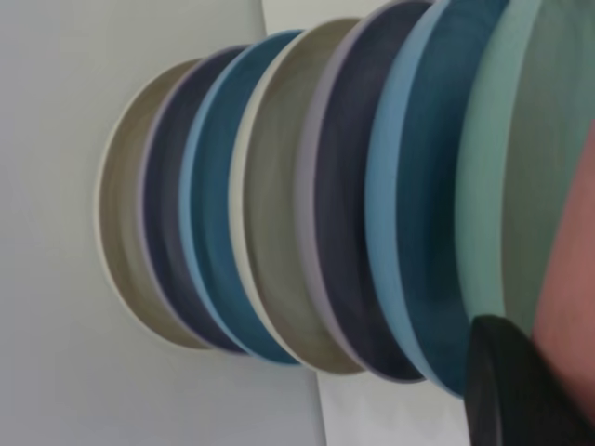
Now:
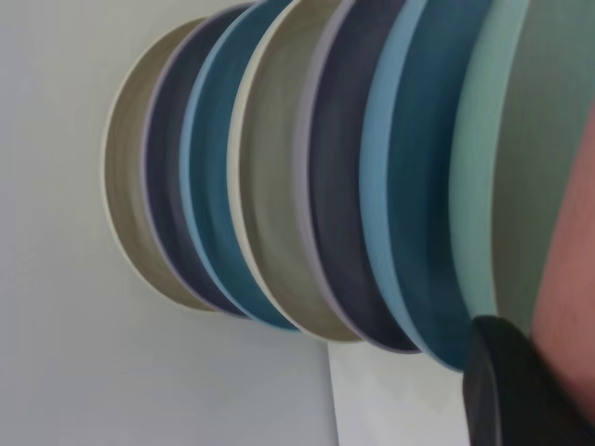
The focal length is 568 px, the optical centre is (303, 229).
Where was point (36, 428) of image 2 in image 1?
out of view
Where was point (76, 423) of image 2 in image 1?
out of view
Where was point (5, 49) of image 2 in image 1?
out of view
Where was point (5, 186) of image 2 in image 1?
out of view
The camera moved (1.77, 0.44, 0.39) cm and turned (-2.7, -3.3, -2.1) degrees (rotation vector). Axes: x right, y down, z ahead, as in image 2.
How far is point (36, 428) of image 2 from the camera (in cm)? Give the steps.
In image 1: out of view, so can't triangulate
Depth ≈ 32.9 cm
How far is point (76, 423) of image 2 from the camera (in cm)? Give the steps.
In image 1: out of view, so can't triangulate
Depth ≈ 34.4 cm
